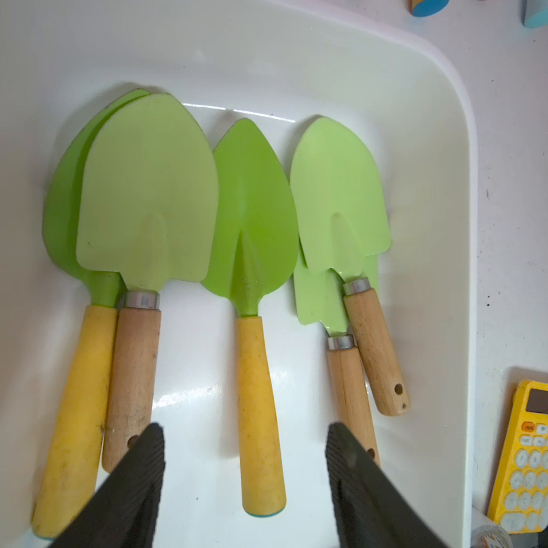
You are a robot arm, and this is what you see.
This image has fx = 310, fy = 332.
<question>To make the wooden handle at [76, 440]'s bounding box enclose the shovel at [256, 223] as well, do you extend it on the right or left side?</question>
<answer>Right</answer>
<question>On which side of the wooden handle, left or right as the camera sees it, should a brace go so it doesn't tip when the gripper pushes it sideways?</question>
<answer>Left</answer>
